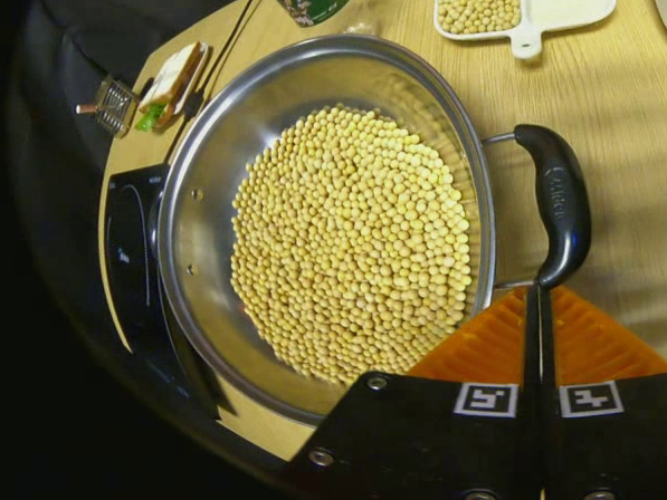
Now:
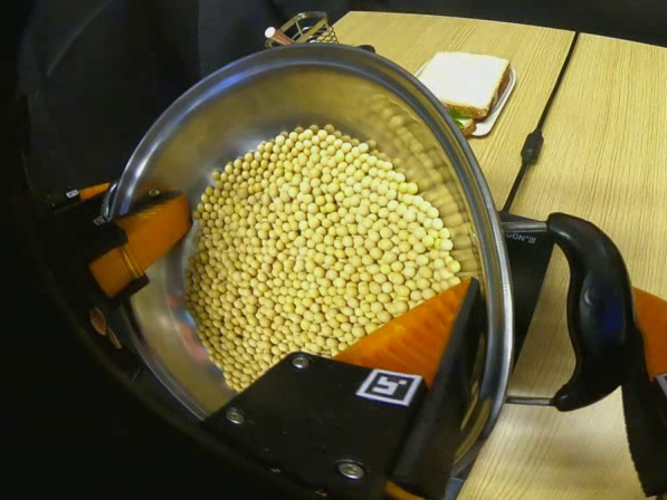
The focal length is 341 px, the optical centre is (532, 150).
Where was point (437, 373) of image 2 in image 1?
on the gripper
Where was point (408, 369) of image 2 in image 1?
on the gripper
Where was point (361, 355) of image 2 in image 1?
on the gripper
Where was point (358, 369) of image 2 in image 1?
on the gripper
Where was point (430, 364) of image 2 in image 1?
on the gripper
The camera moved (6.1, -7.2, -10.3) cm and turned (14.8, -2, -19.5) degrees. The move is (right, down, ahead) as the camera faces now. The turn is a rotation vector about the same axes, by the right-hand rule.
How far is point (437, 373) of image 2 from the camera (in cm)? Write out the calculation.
Same point in image 1: it moves with the camera, so can't triangulate
Depth by eye: about 7.3 cm
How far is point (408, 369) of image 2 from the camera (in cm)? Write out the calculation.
Same point in image 1: it moves with the camera, so can't triangulate
Depth by eye: about 7.2 cm
